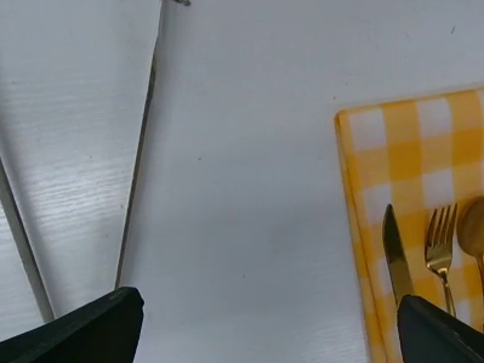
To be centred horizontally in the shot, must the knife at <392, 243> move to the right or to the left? Left
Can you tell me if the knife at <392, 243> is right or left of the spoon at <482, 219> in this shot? Left
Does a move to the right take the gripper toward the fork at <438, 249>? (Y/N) Y
